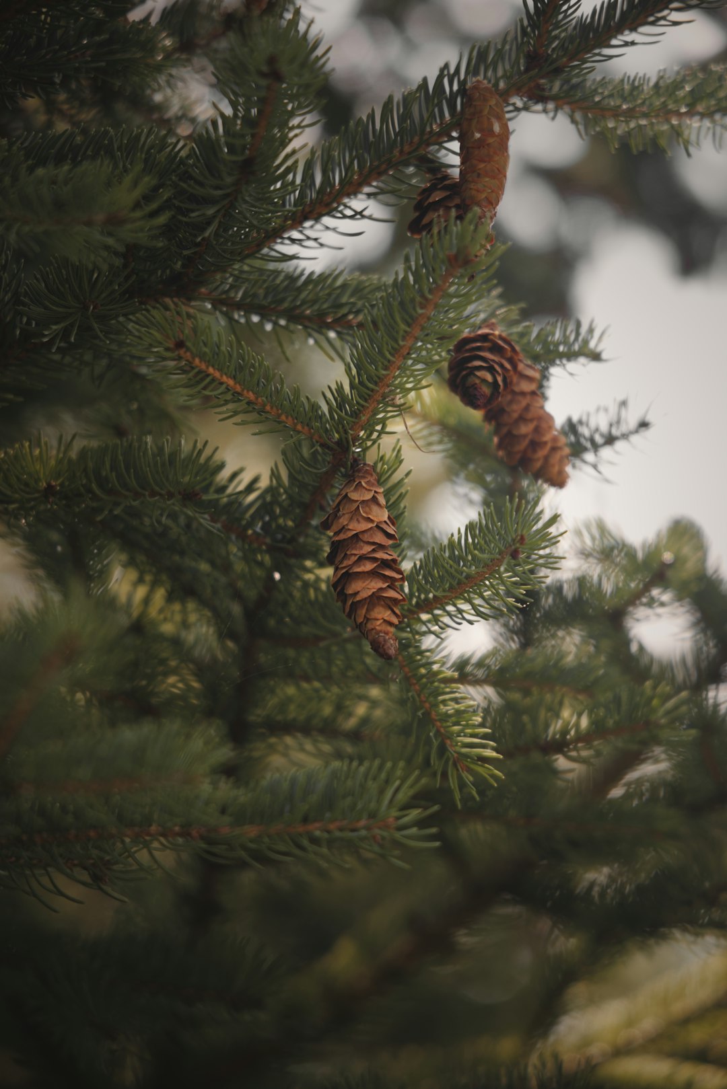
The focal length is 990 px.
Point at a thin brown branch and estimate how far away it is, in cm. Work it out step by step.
Pixel: (382, 388)
Edge pixels: (297, 531), (456, 261)
Size in pixels = sqrt((456 - 297)^2 + (531 - 261)^2) = 313 px
Real size ≈ 8.8 cm
Depth = focal length * real size / size in pixels = 990 * 8.8 / 313 = 27.8 cm
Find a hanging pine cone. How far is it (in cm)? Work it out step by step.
Pixel: (366, 559)
Edge pixels: (355, 464), (379, 656)
Size in pixels = sqrt((379 - 355)^2 + (656 - 464)^2) = 193 px
Real size ≈ 5.7 cm
Depth = focal length * real size / size in pixels = 990 * 5.7 / 193 = 29.2 cm
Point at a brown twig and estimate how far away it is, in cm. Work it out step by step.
Pixel: (246, 392)
Edge pixels: (169, 343), (329, 448)
Size in pixels = sqrt((329 - 169)^2 + (448 - 343)^2) = 191 px
Real size ≈ 5.6 cm
Depth = focal length * real size / size in pixels = 990 * 5.6 / 191 = 29.0 cm
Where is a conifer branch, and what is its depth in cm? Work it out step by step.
Pixel: (244, 163)
Edge pixels: (183, 292), (274, 59)
Size in pixels = sqrt((274 - 183)^2 + (292 - 59)^2) = 250 px
Real size ≈ 6.5 cm
Depth = focal length * real size / size in pixels = 990 * 6.5 / 250 = 25.7 cm
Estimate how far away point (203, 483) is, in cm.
33.3
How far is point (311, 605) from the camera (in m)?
0.384
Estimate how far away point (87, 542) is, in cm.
38.7
